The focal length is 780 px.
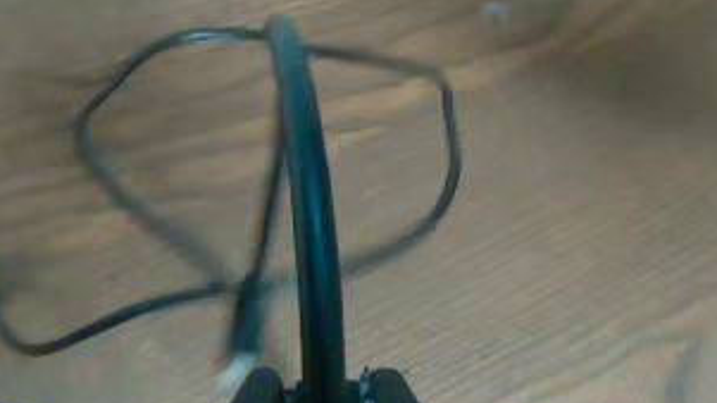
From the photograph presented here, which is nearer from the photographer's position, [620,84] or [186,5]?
[186,5]

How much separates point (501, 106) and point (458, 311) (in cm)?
12.5

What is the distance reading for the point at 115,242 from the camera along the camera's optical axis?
0.37 meters

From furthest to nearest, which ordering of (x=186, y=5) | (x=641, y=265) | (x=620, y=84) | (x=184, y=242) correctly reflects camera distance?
(x=620, y=84) > (x=641, y=265) > (x=186, y=5) > (x=184, y=242)

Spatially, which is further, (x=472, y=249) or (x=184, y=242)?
(x=472, y=249)

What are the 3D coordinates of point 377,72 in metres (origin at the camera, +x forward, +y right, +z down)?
(0.435, 0.010, -0.073)

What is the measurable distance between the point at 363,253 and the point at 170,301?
0.326 feet

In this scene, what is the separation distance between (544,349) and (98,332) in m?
0.22

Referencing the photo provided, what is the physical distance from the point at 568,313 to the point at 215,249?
0.19 meters

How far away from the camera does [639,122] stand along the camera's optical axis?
1.569 ft

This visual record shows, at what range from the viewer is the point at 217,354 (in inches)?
14.39

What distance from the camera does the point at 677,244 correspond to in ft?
1.50

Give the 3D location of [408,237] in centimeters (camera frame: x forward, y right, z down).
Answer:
(41.1, 2.6, 1.8)

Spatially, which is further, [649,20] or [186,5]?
[649,20]

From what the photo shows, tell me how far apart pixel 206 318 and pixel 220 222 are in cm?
4.7

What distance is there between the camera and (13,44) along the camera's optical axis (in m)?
0.38

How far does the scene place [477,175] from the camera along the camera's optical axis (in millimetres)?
434

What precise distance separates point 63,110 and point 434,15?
21.9 centimetres

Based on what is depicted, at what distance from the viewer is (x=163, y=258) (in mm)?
370

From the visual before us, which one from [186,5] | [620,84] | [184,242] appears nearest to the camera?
[184,242]

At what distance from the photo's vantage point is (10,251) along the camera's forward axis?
1.152 ft

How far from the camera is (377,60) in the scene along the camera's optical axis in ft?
1.44

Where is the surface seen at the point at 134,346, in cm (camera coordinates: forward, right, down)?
(35.5, -10.3, 6.6)
